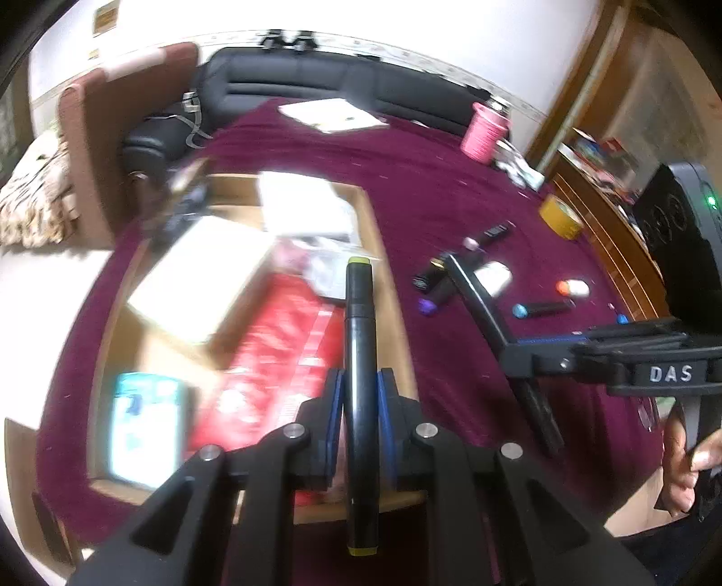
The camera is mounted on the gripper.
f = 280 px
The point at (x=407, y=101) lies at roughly 117.9 centimeters from the camera.
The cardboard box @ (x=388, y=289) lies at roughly 21.3 centimeters from the camera.
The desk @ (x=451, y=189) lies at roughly 43.8 centimeters from the camera.
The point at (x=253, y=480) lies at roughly 5.6 centimeters from the camera.
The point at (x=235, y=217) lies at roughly 26.8 centimeters from the camera.
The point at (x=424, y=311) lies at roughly 25.3 centimeters from the camera.
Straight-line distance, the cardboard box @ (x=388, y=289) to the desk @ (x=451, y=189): 32.4 centimeters.
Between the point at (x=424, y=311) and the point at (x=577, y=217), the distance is 55.5 centimeters.
